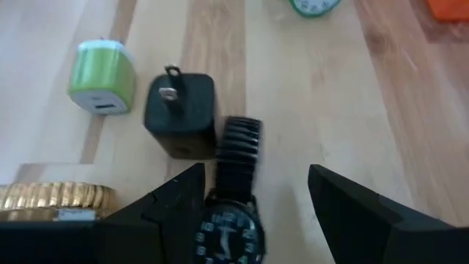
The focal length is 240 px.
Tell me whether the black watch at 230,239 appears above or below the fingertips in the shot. The black watch at 230,239 appears below the fingertips in the shot.
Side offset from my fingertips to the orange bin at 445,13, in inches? 5.6 in right to line up with the orange bin at 445,13.
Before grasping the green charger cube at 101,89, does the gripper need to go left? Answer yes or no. yes
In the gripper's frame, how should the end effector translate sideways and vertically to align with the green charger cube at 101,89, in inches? Aligning the claw with the green charger cube at 101,89 in the tool frame takes 3.3 in left and 1.3 in up.
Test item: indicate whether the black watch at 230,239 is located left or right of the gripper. The answer is left.
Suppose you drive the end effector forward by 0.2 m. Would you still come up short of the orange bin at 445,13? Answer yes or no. no
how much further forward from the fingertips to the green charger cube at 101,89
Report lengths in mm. 36 mm ahead.
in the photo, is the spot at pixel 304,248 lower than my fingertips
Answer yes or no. Yes.
